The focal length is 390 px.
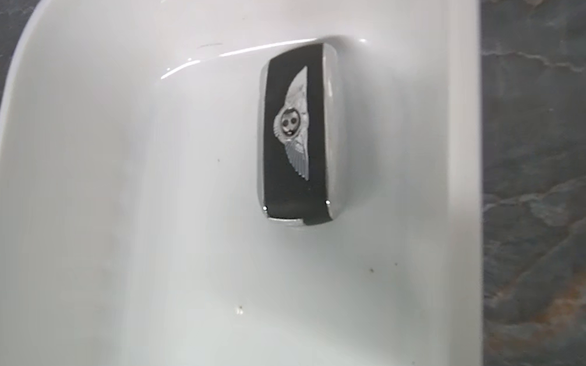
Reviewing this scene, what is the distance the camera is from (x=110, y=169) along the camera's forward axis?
0.181 meters

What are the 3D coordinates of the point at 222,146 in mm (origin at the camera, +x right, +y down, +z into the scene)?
(-33, -16, 176)

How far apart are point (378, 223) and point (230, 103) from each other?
82 millimetres

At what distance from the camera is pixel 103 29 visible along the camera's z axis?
0.541 feet

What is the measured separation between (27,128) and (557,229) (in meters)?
0.193

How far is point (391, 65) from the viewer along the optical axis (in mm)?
158

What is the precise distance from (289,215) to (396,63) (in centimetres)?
6.9

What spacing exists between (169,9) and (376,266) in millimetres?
131

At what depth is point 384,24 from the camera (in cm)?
15.4

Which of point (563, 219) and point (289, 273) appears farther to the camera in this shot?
point (289, 273)

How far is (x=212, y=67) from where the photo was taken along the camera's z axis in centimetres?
18.5

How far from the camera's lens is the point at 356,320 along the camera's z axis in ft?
0.475

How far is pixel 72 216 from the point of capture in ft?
0.538

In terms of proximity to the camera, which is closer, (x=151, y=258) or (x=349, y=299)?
(x=349, y=299)

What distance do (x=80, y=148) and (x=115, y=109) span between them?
0.086 feet

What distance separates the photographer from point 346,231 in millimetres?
152

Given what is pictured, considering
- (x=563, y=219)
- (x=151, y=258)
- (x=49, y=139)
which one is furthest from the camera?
(x=151, y=258)

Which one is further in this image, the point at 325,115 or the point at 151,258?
the point at 151,258

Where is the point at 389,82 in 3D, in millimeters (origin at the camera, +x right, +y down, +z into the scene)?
(36, -36, 157)

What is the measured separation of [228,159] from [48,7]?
92mm

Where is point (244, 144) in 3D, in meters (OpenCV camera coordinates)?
(-0.022, -0.016, 0.173)

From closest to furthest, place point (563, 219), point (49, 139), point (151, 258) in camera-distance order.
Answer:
point (563, 219) → point (49, 139) → point (151, 258)

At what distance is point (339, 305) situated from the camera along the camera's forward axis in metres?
0.148
